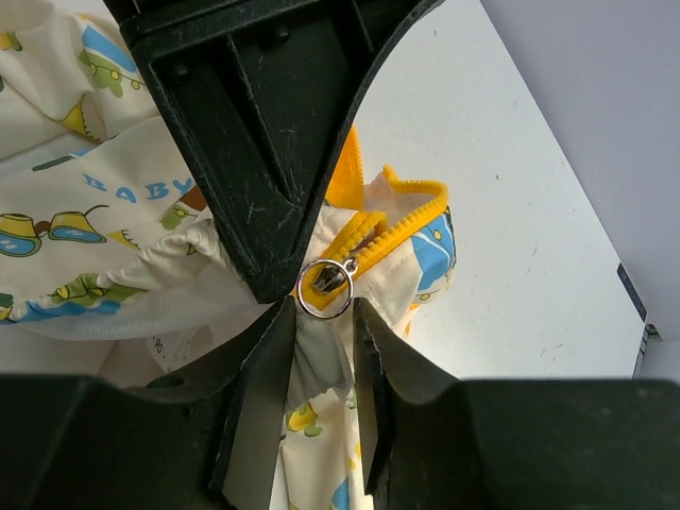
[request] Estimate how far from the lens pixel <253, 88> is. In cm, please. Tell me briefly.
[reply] Pixel <253, 88> appears at a camera distance of 12 centimeters.
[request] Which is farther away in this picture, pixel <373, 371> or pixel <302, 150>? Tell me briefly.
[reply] Measured from the camera, the farther of pixel <373, 371> and pixel <302, 150> is pixel <302, 150>.
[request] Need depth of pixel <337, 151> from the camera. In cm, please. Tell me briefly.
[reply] The distance between the lens and pixel <337, 151> is 13 centimeters.
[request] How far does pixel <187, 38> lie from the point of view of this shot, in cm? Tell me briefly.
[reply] The distance between the lens and pixel <187, 38> is 10 centimeters.
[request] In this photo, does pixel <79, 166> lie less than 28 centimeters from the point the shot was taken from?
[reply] yes
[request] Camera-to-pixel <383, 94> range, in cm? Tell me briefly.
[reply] Pixel <383, 94> has a depth from the camera of 45 centimeters.
